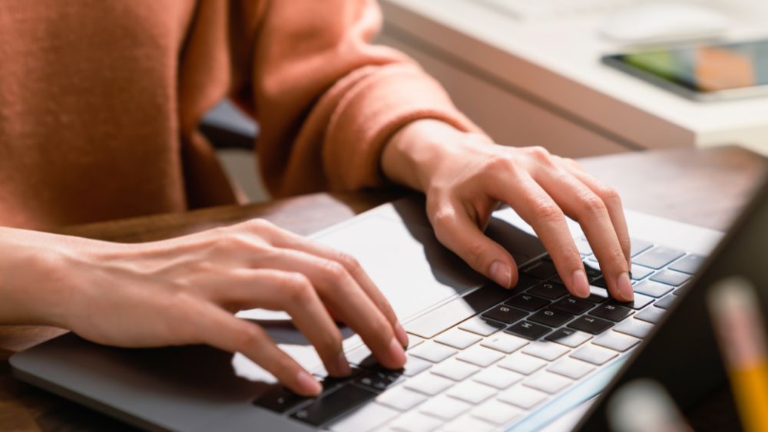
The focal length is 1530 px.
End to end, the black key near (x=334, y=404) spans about 40 millimetres.
